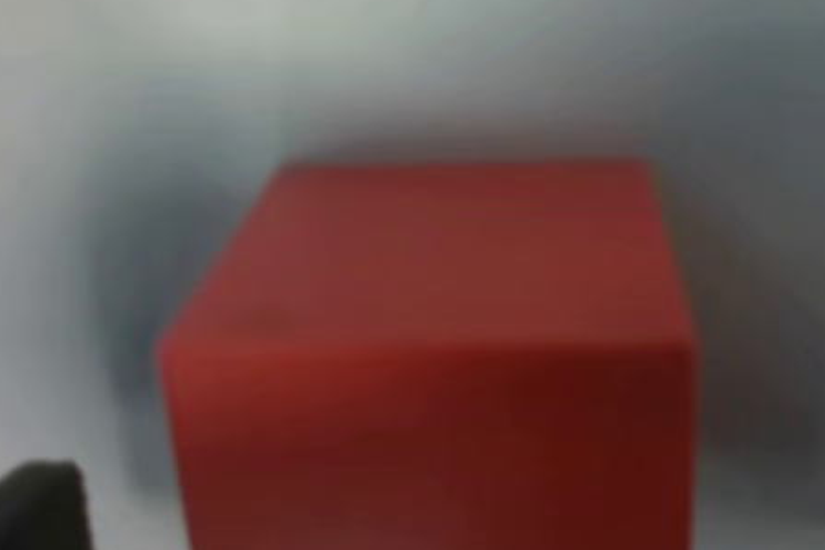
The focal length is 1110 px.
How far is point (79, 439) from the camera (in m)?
0.129
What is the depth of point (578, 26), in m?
0.109
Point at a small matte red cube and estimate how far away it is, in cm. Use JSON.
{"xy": [429, 369], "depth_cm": 8.7}
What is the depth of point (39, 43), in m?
0.113
